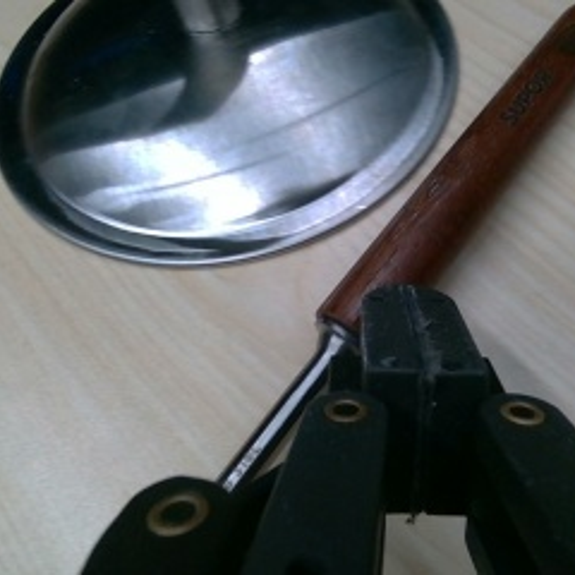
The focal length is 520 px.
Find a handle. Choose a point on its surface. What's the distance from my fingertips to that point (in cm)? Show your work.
Where the fingertips would meet: at (392, 317), depth ≈ 11.2 cm
Handle: at (418, 245), depth ≈ 10.7 cm
Forward = object depth − fingertip depth = 10.7 − 11.2 = -0.5 cm
Right of the fingertips ≈ 0.5 cm
Down from the fingertips ≈ -1.5 cm
Straight-line distance = √(forward² + right² + down²) = √((-0.5)² + 0.5² + (-1.5)²) = 1.7 cm
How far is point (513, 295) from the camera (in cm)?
12.9
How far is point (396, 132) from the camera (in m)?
0.150
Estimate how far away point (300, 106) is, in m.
0.154
